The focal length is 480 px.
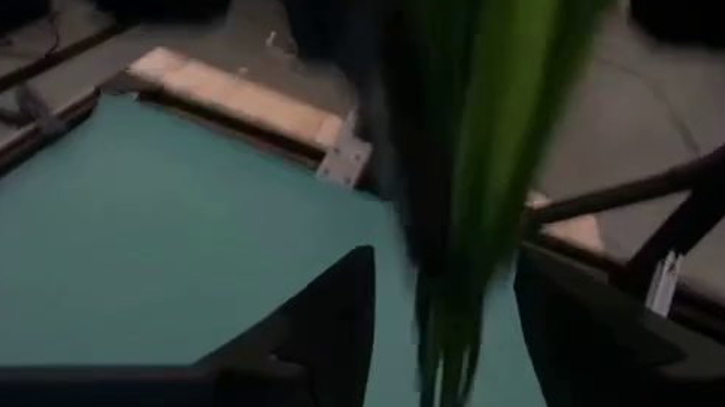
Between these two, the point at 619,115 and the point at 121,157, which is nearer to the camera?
the point at 121,157

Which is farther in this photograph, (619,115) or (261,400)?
(619,115)

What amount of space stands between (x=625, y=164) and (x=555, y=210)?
2.673 m

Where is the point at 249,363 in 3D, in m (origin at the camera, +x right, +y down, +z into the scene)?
(-0.013, 0.019, 0.060)

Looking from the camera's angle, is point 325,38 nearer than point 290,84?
Yes

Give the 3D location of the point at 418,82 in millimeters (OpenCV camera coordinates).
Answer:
(8, -18, 70)

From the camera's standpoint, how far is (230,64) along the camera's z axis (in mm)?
2496

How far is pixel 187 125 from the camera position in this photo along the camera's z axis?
0.646m

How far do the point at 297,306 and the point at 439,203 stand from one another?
0.027 m

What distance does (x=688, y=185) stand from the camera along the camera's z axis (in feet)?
1.710

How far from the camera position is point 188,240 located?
514 mm

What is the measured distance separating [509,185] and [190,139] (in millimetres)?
613

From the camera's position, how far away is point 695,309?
65.5 centimetres

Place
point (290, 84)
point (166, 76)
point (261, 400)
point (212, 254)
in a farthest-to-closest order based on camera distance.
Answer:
point (290, 84) > point (166, 76) > point (212, 254) > point (261, 400)

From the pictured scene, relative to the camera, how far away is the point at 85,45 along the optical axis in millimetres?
2276

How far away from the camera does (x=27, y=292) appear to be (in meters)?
0.432

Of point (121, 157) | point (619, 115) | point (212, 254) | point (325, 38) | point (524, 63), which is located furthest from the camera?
point (619, 115)

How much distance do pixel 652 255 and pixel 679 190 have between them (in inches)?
4.27

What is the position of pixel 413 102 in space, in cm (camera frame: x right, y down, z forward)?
(0.8, -1.5, 7.1)

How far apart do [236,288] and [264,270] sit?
36mm

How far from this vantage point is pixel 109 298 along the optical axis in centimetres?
44.6

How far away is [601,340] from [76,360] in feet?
1.428

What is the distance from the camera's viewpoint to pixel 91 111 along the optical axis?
2.019 feet
